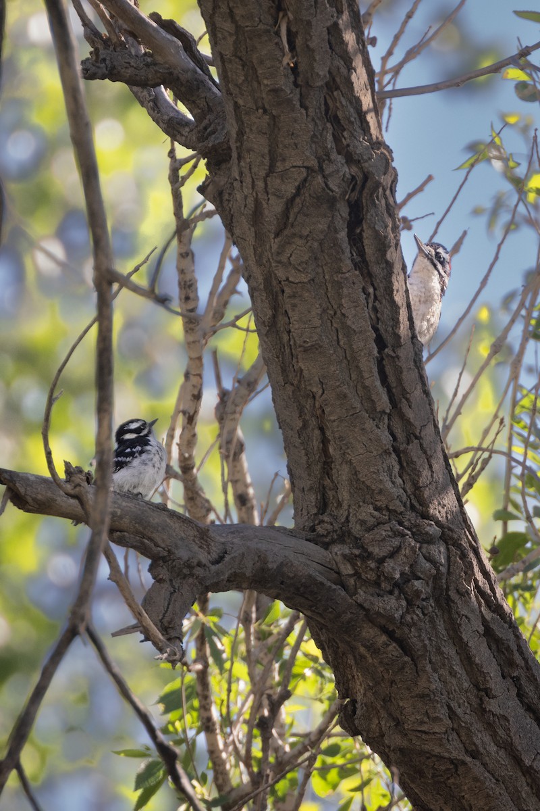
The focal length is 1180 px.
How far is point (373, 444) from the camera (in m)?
0.85
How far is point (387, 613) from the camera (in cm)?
83.9
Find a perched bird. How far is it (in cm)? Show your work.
Location: (428, 287)
Opposite edges: (424, 345), (431, 242)
Size in the image = √((431 − 424)² + (345 − 242)²) = 103 px
Actual size ≈ 11.5 cm
Distance = focal length × actual size / size in the image = 1180 × 11.5 / 103 = 131.7 cm
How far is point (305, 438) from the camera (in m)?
0.87
